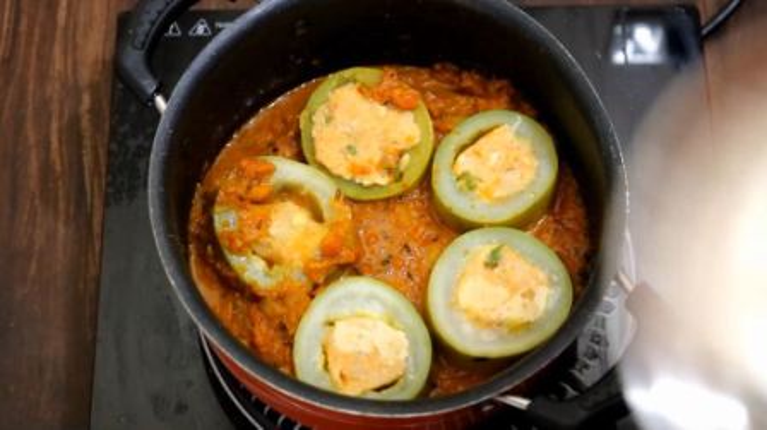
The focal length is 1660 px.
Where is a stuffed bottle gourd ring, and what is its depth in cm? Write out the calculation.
Pixel: (497, 293)
Edge pixels: (427, 307), (569, 280)
Span in the image = √((569 - 427)² + (307 - 280)²) = 145 px
Physical span ≈ 6.7 cm
Distance from the camera = focal length × physical span / span in the image = 1660 × 6.7 / 145 = 76.7 cm
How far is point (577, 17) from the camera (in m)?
0.899
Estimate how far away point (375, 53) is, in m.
0.857
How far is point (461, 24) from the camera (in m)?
0.817
